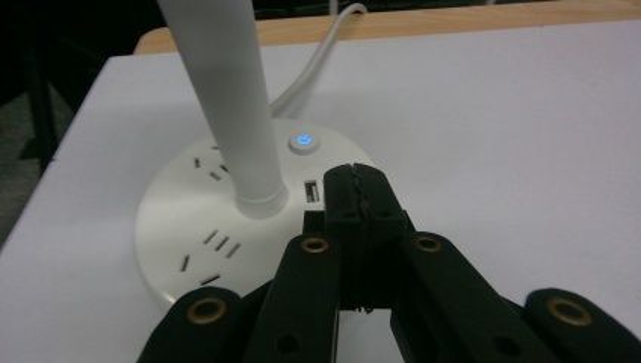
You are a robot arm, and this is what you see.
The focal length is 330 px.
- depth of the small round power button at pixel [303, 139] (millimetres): 178
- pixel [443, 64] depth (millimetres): 274
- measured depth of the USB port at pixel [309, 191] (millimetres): 158
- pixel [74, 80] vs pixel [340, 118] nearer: pixel [340, 118]
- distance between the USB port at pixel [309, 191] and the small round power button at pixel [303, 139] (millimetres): 34
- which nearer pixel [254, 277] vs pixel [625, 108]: pixel [254, 277]
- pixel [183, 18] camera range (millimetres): 82
